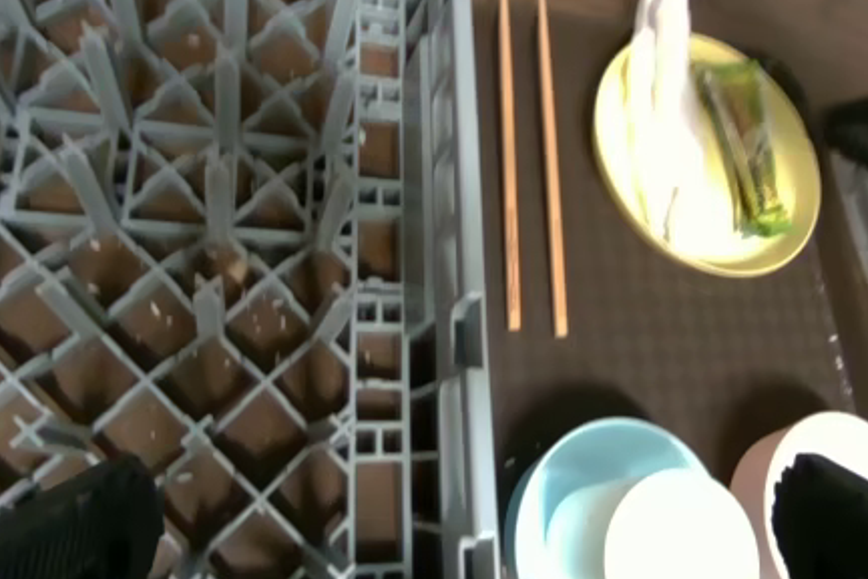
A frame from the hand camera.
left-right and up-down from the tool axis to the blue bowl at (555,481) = 0.049 m to the right; 0.170 m down
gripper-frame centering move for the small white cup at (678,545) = 0.097 m to the right; 0.166 m down
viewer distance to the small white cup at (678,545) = 0.285 m
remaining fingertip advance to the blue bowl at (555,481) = 0.173 m
